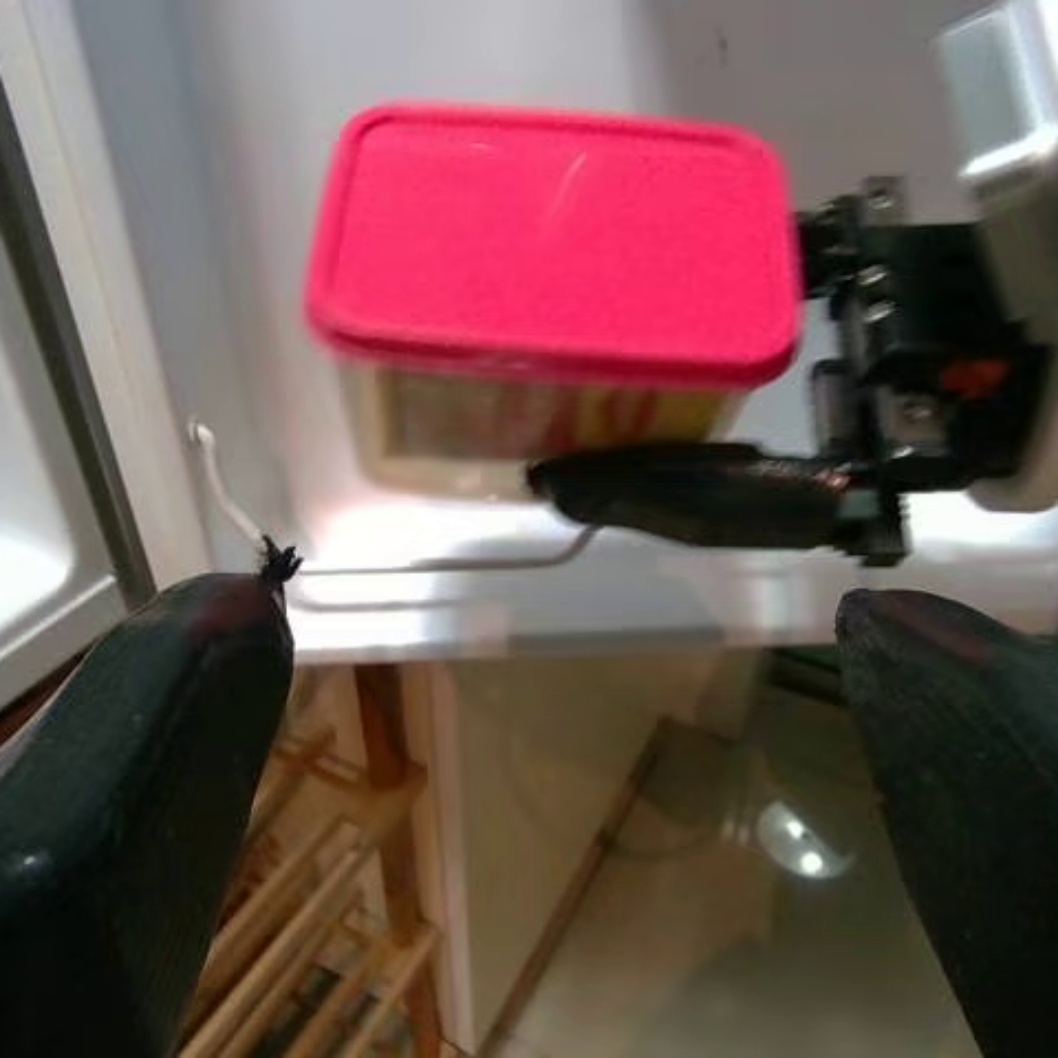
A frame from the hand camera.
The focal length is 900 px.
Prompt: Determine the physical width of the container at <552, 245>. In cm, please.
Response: 9.3 centimetres

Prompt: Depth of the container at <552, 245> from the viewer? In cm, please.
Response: 17.2 centimetres

